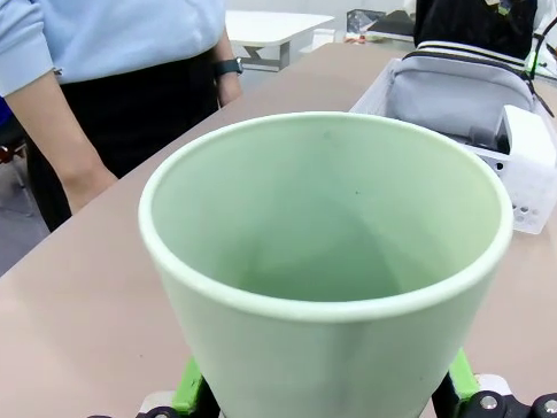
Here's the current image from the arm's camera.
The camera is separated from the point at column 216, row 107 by 70 cm.
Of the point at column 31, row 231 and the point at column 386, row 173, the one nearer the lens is the point at column 386, row 173.
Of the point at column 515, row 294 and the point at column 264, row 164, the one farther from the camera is the point at column 515, row 294.
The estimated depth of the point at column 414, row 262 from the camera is 11 cm.
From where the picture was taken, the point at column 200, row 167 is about 10 cm away.
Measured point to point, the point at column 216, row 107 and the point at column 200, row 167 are 63 cm apart.
